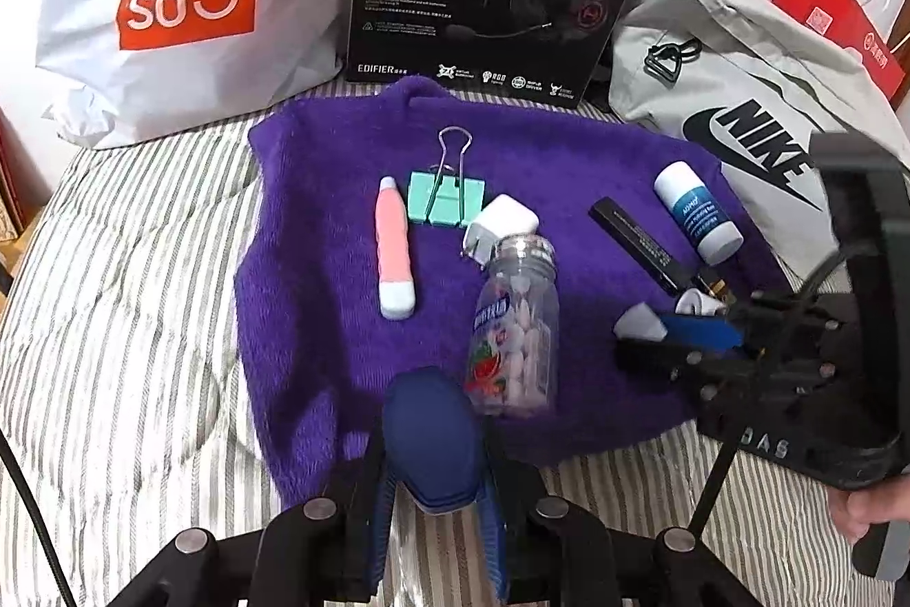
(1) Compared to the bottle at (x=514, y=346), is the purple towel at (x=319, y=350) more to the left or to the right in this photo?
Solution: left
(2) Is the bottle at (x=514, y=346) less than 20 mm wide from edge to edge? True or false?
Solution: false
